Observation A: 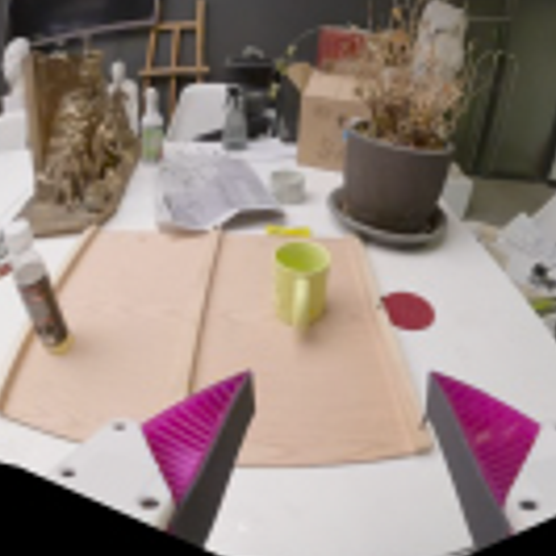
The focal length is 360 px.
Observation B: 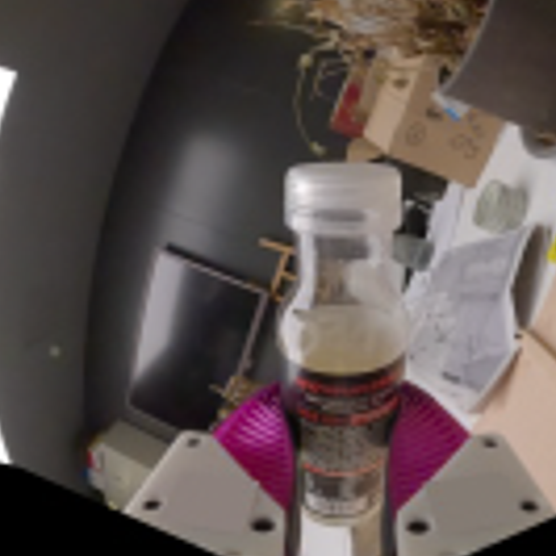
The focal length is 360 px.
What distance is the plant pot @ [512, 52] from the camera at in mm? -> The range from the camera to the plant pot @ [512, 52] is 285 millimetres.
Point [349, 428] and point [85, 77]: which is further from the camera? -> Of the two, point [349, 428] and point [85, 77], the farther is point [85, 77].
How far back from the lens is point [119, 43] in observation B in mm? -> In camera coordinates, point [119, 43] in observation B has a depth of 1924 millimetres.
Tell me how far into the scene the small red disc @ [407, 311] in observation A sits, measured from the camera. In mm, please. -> From the lens, the small red disc @ [407, 311] in observation A is about 556 millimetres away.
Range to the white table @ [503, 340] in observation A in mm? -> The distance from the camera to the white table @ [503, 340] in observation A is 500 millimetres.
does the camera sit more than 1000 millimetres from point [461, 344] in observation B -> no
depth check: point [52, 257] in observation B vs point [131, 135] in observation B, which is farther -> Out of point [52, 257] in observation B and point [131, 135] in observation B, the one further from the camera is point [131, 135] in observation B.
